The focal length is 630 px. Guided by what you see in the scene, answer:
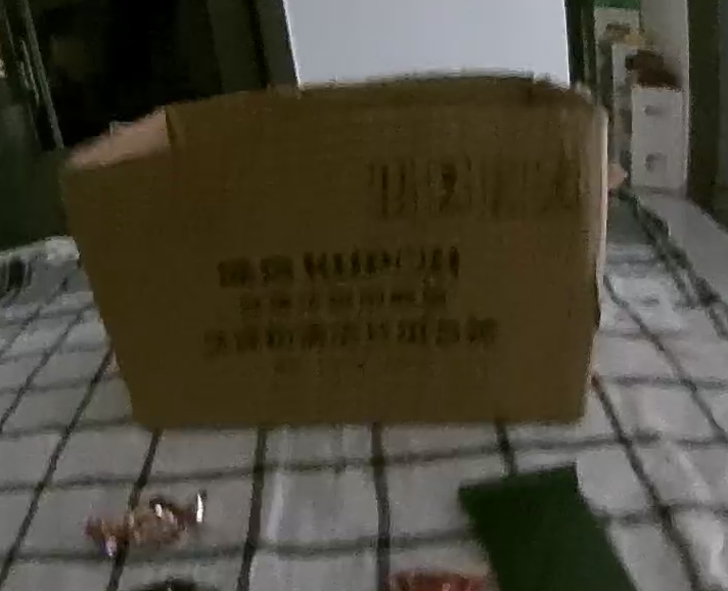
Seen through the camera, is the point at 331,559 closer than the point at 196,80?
Yes

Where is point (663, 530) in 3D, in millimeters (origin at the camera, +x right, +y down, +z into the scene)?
(123, 86, 221)

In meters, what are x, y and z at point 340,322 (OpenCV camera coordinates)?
(-0.010, 0.012, 0.275)

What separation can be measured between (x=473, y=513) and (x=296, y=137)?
0.531ft

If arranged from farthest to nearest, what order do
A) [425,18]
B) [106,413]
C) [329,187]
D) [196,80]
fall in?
1. [196,80]
2. [425,18]
3. [106,413]
4. [329,187]

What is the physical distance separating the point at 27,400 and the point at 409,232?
27.7 centimetres

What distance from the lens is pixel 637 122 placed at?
10.325ft

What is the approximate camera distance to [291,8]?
128.8 cm

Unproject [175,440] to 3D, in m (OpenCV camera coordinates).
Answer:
(-0.097, 0.072, 0.308)

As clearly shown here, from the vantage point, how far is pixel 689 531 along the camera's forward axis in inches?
8.46

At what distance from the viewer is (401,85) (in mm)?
362

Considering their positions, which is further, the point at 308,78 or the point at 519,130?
the point at 308,78

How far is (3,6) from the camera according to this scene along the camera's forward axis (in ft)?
4.550

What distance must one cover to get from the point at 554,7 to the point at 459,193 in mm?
1229

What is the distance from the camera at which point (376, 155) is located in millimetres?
240

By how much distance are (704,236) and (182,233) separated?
2899mm

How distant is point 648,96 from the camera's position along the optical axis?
3.077 metres

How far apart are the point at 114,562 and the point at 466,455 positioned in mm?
163

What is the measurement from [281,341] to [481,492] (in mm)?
110

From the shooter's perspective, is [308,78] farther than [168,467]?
Yes

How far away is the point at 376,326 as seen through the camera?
0.899 ft

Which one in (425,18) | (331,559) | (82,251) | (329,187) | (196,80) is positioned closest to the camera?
(331,559)

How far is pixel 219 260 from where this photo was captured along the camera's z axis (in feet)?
0.871
